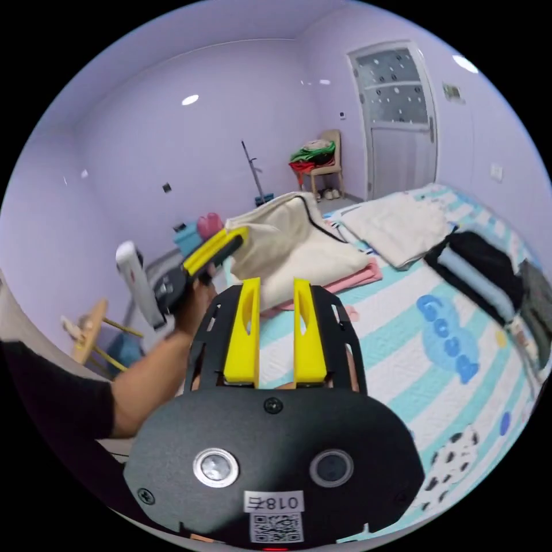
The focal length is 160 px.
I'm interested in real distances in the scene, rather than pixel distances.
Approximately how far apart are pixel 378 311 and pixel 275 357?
220mm

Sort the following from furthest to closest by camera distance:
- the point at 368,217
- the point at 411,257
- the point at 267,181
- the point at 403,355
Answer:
the point at 267,181, the point at 368,217, the point at 411,257, the point at 403,355

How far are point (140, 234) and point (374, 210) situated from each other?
8.998 feet

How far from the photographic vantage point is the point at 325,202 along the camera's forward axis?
6.786ft

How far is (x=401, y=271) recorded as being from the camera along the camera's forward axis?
0.334 meters

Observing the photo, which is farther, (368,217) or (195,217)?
(195,217)

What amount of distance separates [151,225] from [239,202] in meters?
1.318

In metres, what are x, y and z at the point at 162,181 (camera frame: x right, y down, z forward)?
(-1.452, -1.291, 1.575)

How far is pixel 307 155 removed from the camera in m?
1.593

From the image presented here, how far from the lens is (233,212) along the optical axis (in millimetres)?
2101

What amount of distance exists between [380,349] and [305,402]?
26.9cm

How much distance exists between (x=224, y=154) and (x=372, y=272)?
218.8cm

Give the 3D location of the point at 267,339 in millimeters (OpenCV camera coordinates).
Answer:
(-14, 111, 300)

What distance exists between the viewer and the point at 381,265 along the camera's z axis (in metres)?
0.355

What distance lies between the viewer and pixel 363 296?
315 millimetres

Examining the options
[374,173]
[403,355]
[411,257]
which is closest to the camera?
[403,355]

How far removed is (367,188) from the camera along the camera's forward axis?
1.631 meters

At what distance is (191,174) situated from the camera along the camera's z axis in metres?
1.647

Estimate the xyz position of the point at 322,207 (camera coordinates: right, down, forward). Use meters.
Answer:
(0.637, -0.981, 1.976)

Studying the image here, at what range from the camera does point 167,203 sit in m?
1.762

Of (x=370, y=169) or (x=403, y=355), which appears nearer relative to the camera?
(x=403, y=355)

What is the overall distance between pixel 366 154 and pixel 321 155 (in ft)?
1.809

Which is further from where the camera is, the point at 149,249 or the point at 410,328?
the point at 149,249
